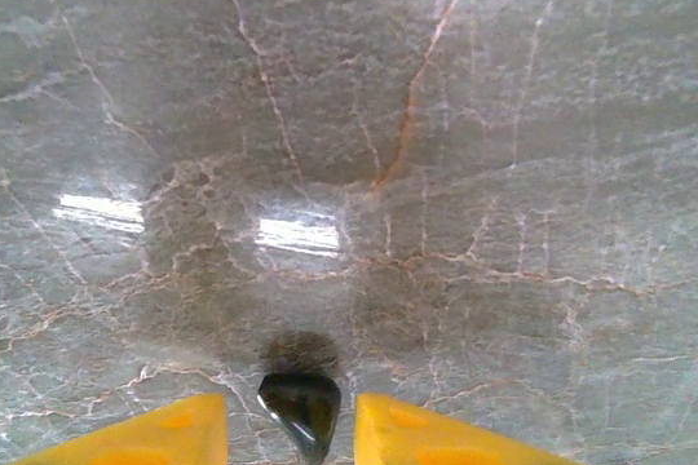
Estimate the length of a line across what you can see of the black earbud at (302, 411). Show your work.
Actual span ≈ 1.4 cm
Opposite edges: (281, 428), (337, 384)
Apparent span = √((337 - 281)² + (428 - 384)²) = 71 px
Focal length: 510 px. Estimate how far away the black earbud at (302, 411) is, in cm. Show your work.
Distance = focal length · actual span / apparent span = 510 · 1.4 / 71 = 10.1 cm
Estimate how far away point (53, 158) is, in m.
0.077
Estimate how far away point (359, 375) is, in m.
0.103
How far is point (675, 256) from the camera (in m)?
0.085
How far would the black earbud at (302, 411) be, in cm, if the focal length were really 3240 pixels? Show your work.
Distance = focal length · actual span / apparent span = 3240 · 1.4 / 71 = 63.9 cm
